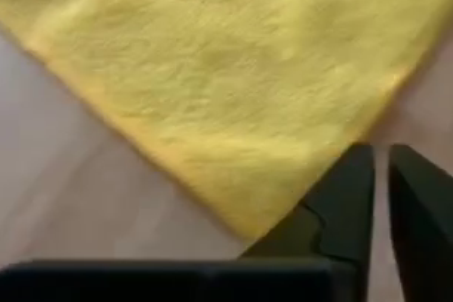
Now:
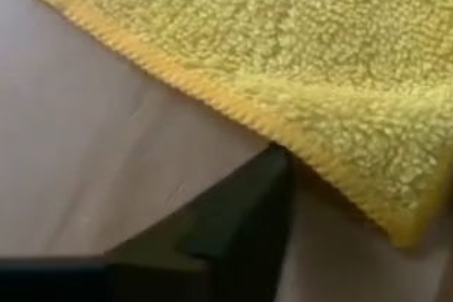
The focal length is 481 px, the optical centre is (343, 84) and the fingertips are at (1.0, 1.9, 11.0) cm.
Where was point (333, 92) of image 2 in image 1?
[227, 140]
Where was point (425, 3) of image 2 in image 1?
[300, 87]
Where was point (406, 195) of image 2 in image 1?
[260, 214]
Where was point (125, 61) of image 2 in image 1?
[83, 106]
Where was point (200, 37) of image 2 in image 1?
[141, 94]
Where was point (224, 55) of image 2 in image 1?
[156, 108]
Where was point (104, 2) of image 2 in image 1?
[77, 61]
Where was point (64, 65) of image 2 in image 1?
[38, 104]
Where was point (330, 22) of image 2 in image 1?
[235, 93]
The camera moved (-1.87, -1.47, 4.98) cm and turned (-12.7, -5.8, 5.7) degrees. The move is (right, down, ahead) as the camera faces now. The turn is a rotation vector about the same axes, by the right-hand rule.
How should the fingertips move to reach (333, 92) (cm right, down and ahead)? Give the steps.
Same point in image 1: (227, 140)
Lens distortion: small
Corrected for the turn = (227, 140) rotated by (12.7, 5.8, -5.7) degrees = (279, 42)
Parallax in x = 279 − 333 = -54 px
Pixels from centre = 279 − 343 = -64 px
Depth = (focal length × move right − pixels from centre × move ahead) ÷ parallax = (481 × (-1.87) − (-64) × 4.98) ÷ (-54) = (-899.47 − (-318.72)) ÷ (-54) = -580.75 ÷ (-54) = 10.8 cm
Right of the camera = (x − centre x) × depth ÷ focal length = (333 − 343) × 10.8 ÷ 481 = -0.2 cm
Down from the camera = (y − centre y) × depth ÷ focal length = (92 − 84) × 10.8 ÷ 481 = 0.2 cm
Offset = (right, down, depth) − fingertips = (-0.2, 0.2, 10.8) − (1.0, 1.9, 11.0) = (-1.2, -1.7, -0.2) cm
If I closed now, would that point be between the fingertips? maybe
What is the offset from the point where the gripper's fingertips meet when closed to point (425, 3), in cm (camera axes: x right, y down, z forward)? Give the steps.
Same point in image 1: (300, 87)
Lens distortion: small
Corrected for the turn = (300, 87) rotated by (12.7, 5.8, -5.7) degrees = (344, -19)
Parallax in x = 344 − 425 = -81 px
Pixels from centre = 344 − 343 = 1 px
Depth = (focal length × move right − pixels from centre × move ahead) ÷ parallax = (481 × (-1.87) − 1 × 4.98) ÷ (-81) = (-899.47 − 4.98) ÷ (-81) = -904.45 ÷ (-81) = 11.2 cm
Right of the camera = (x − centre x) × depth ÷ focal length = (425 − 343) × 11.2 ÷ 481 = 1.9 cm
Down from the camera = (y − centre y) × depth ÷ focal length = (3 − 84) × 11.2 ÷ 481 = -1.9 cm
Offset = (right, down, depth) − fingertips = (1.9, -1.9, 11.2) − (1.0, 1.9, 11.0) = (0.9, -3.8, 0.2) cm
If I closed now, would that point be between the fingertips? no
